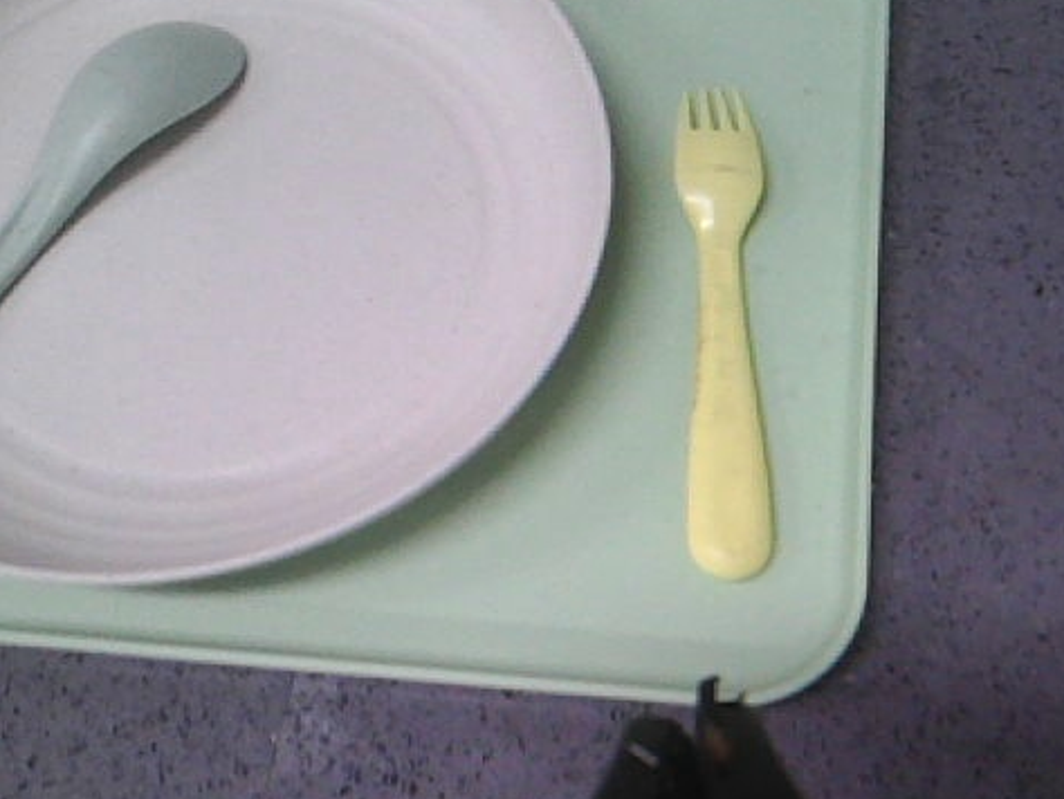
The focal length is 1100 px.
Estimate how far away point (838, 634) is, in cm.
27.1
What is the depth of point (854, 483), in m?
0.290
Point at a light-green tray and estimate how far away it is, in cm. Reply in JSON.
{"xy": [539, 573], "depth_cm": 28.7}
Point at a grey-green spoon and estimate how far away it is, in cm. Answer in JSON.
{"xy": [171, 68], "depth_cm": 32.9}
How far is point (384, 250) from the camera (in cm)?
32.4
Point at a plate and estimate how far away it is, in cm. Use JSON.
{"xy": [315, 297], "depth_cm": 31.8}
